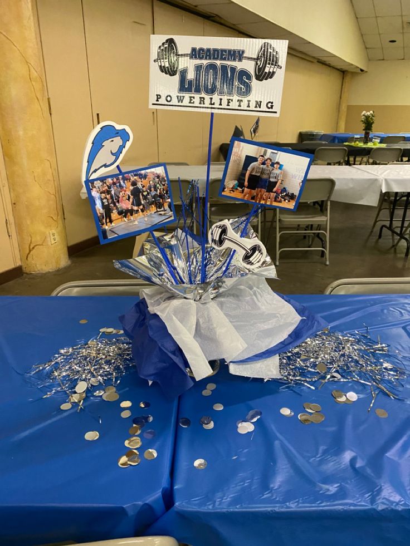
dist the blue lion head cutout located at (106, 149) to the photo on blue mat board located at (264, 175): 33 centimeters.
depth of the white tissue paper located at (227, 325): 102 centimeters.
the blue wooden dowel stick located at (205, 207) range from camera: 111 centimeters.
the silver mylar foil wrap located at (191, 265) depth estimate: 111 centimeters.
